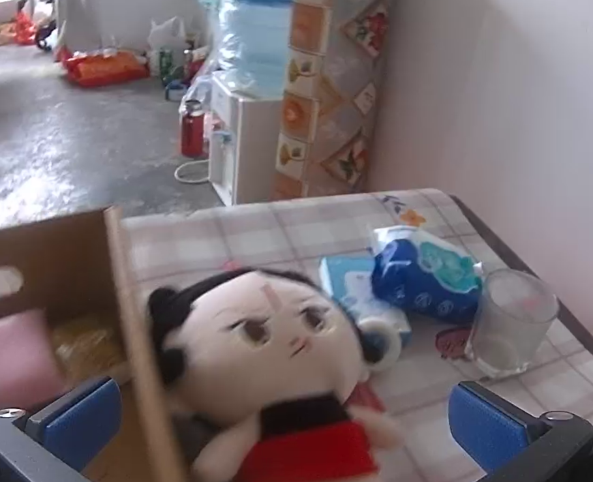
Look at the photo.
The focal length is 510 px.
At what distance from the camera does the point at (228, 149) appear?
A: 147.9 inches
B: 103.7 inches
C: 51.0 inches
D: 72.7 inches
C

Distance from camera to the pink cloth at (8, 360) minus distance to the open brown cardboard box at (134, 333): what is it?
A: 2.6 inches
B: 4.9 inches
A

Which is further off, the point at (247, 298) or the red skirt at (309, 457)?
A: the red skirt at (309, 457)
B: the point at (247, 298)
B

At what distance from the camera does the point at (379, 269) appear?
A: 18.8 inches
B: 37.0 inches
C: 9.5 inches
D: 73.1 inches
A

the depth at the point at (369, 141)?
A: 90.7 inches
B: 42.4 inches
C: 194.2 inches
B

Which is closer to the camera if you compare the point at (272, 95) and the point at (59, 477)?
A: the point at (272, 95)
B: the point at (59, 477)
B

Tell me how far into the scene the point at (178, 227) sits, measured from the camera.
A: 16.2 inches
B: 23.0 inches
B

